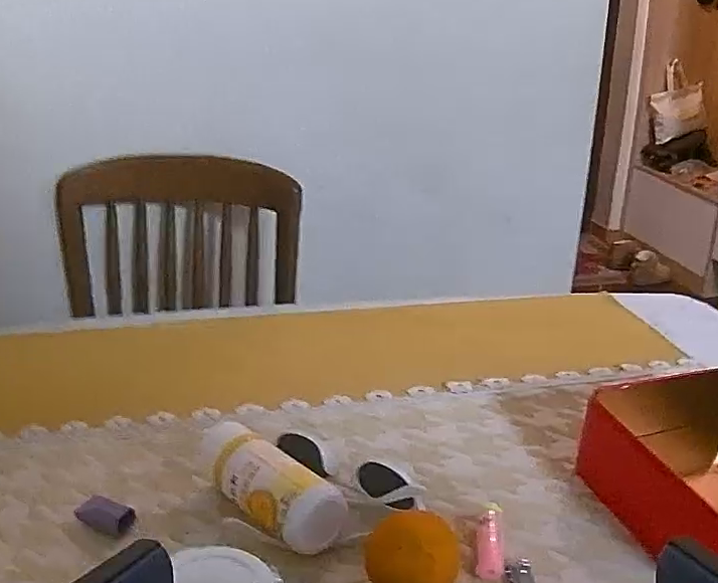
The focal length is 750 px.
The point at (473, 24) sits 1.38 m from the camera.
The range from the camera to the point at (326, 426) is 0.56 m.
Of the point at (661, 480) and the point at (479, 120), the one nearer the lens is the point at (661, 480).
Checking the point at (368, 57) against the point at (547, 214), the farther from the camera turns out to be the point at (547, 214).
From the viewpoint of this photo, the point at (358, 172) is 1.42 m away.
